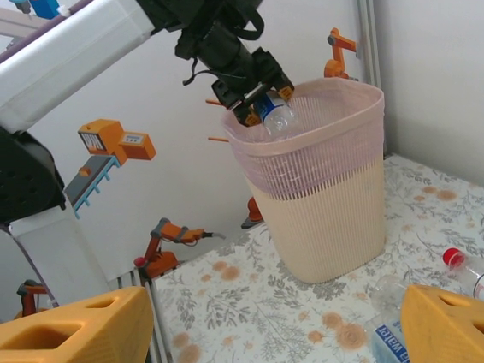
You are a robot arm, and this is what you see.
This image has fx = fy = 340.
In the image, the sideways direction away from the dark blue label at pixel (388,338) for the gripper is left.
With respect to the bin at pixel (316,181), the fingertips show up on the left side of the frame.
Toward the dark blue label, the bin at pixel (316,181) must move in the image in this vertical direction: down.
